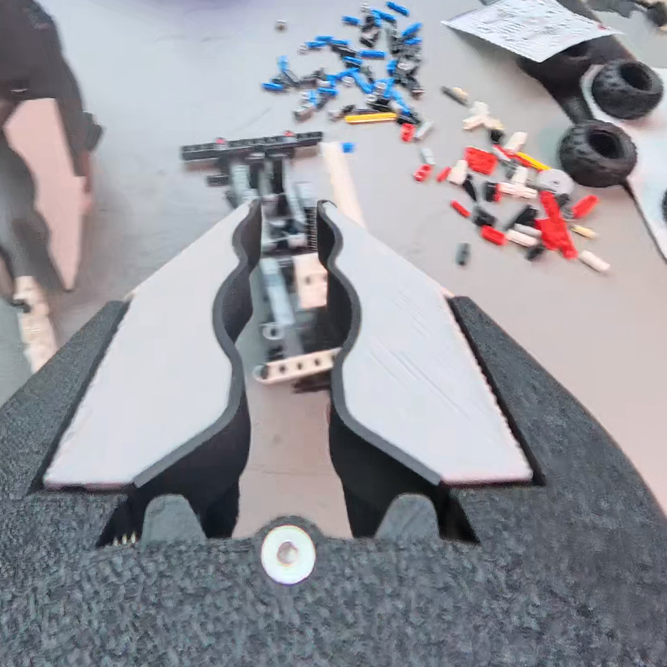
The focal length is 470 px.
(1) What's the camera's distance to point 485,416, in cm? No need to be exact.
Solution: 8
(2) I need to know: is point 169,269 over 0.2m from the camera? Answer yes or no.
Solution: no
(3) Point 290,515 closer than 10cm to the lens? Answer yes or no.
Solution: no
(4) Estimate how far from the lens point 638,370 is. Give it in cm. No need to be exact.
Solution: 32
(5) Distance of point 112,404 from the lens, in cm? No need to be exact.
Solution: 7
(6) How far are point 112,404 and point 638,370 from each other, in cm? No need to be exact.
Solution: 33
